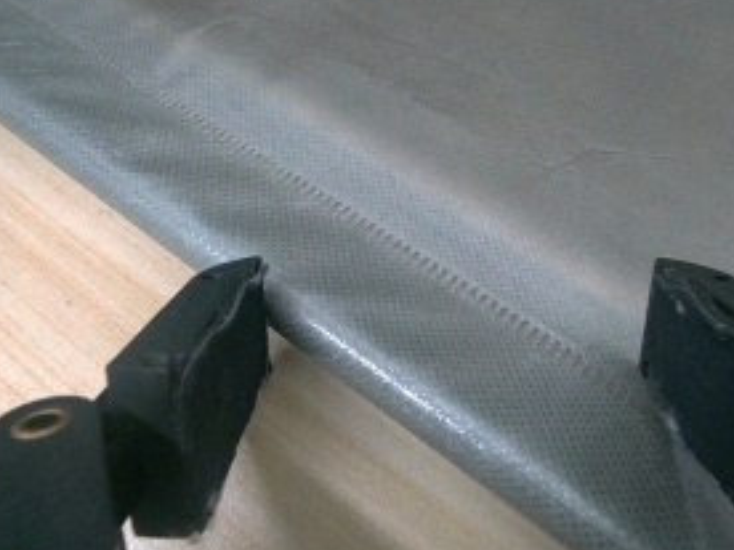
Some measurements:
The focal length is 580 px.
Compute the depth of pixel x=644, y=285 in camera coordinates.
about 9.7 cm

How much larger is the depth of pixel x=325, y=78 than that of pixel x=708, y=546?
about 6.4 cm

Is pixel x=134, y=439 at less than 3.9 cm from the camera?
no

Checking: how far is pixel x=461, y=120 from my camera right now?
about 12.6 cm

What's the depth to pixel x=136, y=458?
about 6.5 cm

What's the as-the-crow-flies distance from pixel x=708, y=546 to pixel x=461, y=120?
about 9.0 cm

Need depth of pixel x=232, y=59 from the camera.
about 14.7 cm

